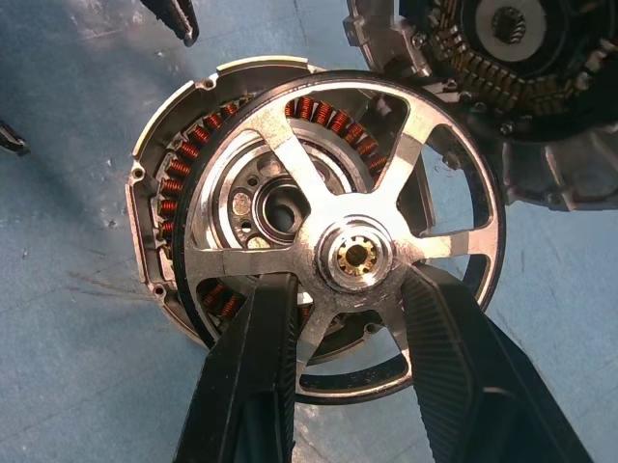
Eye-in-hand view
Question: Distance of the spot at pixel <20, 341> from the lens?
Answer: About 114 millimetres

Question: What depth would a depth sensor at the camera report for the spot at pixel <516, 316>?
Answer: About 161 millimetres

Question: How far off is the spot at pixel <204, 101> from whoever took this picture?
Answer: About 112 millimetres

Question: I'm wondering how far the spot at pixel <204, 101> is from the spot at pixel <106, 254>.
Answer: About 59 millimetres

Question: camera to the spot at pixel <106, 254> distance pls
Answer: About 123 millimetres

